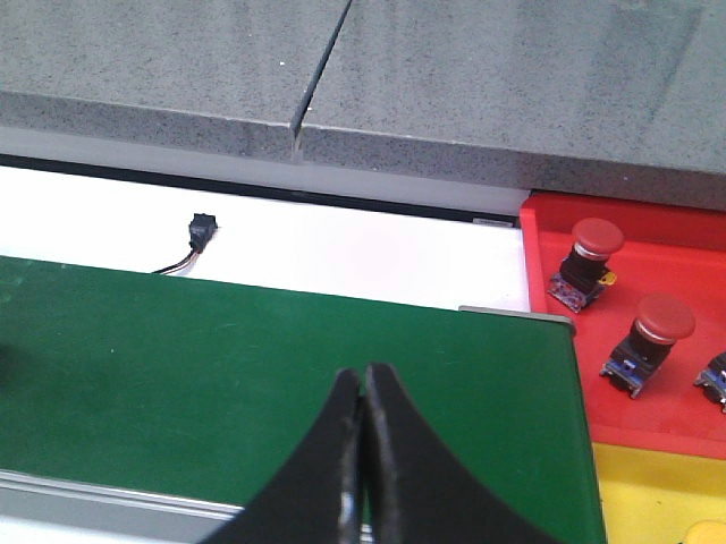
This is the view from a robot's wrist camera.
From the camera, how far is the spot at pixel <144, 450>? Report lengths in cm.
30.8 cm
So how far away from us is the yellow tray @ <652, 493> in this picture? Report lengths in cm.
36.8 cm
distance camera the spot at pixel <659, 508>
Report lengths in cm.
36.2 cm
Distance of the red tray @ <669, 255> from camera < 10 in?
no
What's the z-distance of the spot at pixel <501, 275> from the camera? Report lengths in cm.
50.4 cm
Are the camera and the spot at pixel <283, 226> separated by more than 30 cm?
yes
